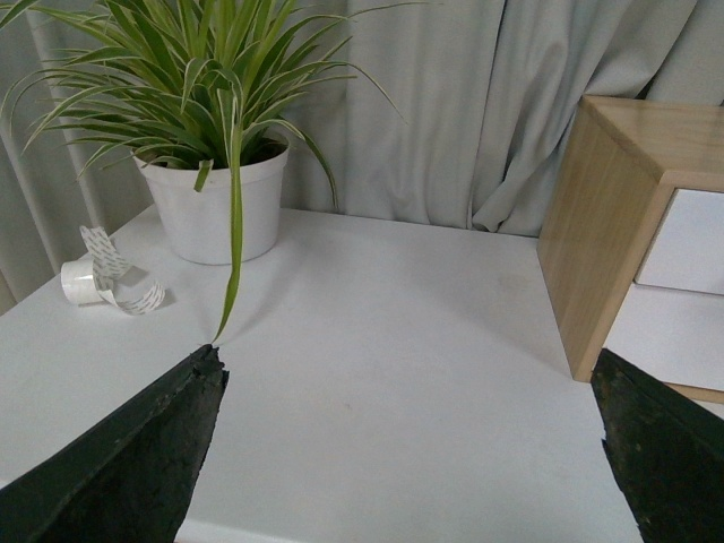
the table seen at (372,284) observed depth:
55 centimeters
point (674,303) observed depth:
36 centimeters
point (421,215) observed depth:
69 centimeters
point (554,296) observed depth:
53 centimeters
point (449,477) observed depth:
34 centimeters
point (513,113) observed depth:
54 centimeters
